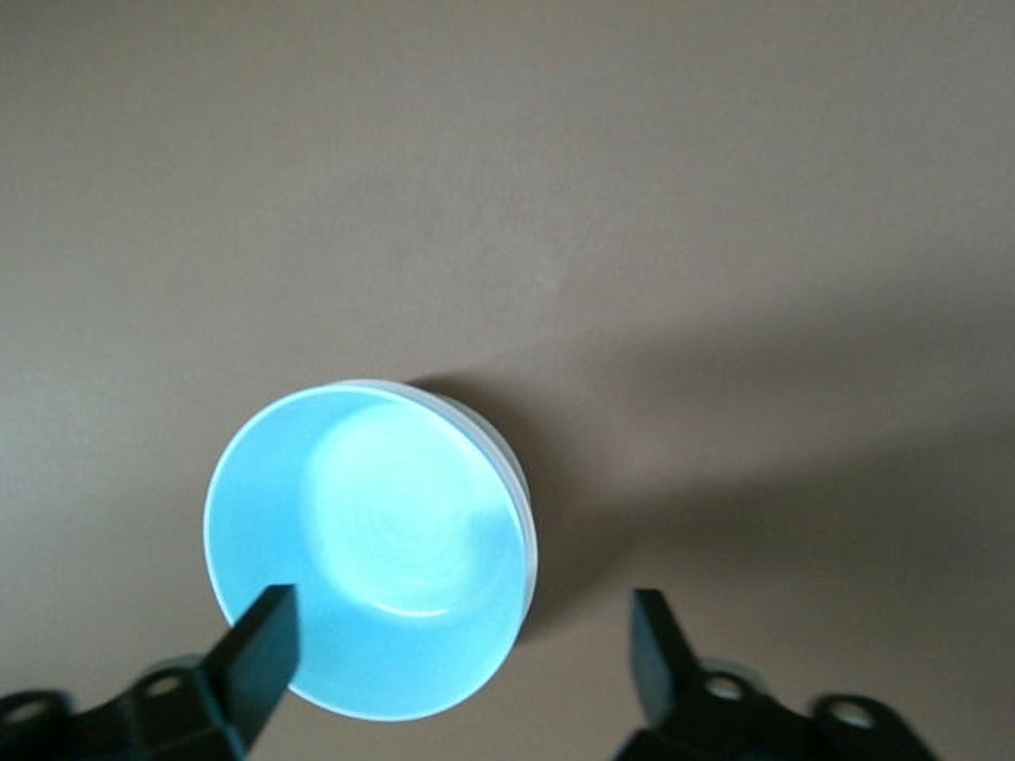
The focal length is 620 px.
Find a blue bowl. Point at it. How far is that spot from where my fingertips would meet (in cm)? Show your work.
Where the fingertips would meet: at (471, 606), depth ≈ 16.4 cm
Blue bowl: at (371, 495), depth ≈ 25.6 cm
Forward = object depth - fingertip depth = 25.6 - 16.4 = 9.2 cm
Right of the fingertips ≈ -4.7 cm
Down from the fingertips ≈ -1.3 cm
Straight-line distance = sqrt(forward^2 + right^2 + down^2) = sqrt(9.2^2 + (-4.7)^2 + (-1.3)^2) = 10.4 cm
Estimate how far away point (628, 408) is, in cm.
24.3
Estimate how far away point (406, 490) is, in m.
0.25
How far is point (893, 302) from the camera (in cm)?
21.6
